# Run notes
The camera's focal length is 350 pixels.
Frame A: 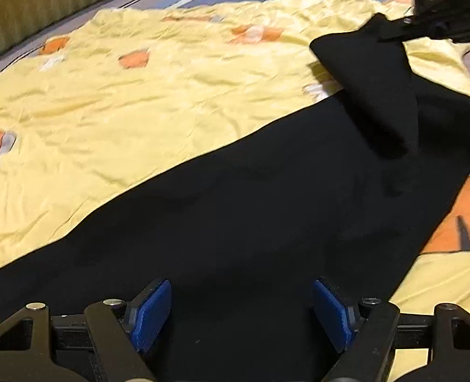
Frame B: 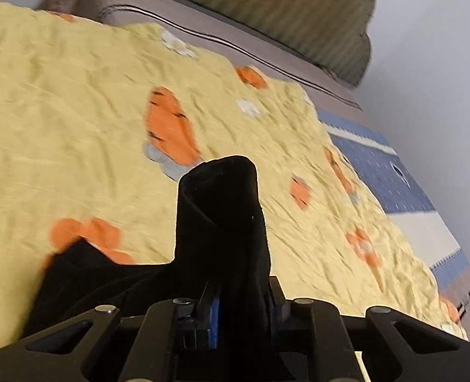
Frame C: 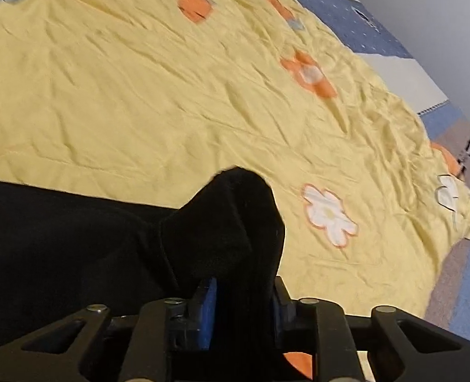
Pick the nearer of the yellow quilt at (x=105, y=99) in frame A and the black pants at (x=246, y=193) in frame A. The black pants.
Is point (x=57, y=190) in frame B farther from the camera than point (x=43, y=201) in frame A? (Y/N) Y.
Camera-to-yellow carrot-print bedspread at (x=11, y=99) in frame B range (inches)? 14.1 inches.
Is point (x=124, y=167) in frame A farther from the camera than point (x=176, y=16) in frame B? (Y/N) N.
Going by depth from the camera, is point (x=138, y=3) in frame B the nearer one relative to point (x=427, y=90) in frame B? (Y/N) Y.
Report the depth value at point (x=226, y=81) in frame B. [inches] 30.2 inches.
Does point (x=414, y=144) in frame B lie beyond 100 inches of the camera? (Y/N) N.
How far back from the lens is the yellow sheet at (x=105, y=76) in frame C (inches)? 10.4 inches.
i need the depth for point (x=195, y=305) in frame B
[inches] 4.1 inches.
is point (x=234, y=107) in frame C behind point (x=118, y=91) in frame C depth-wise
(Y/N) Y.
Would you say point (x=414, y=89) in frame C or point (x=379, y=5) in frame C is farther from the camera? Point (x=379, y=5) in frame C.
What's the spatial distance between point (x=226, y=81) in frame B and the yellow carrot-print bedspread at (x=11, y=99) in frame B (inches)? 19.6 inches.
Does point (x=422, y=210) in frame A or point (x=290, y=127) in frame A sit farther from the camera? Point (x=290, y=127) in frame A.
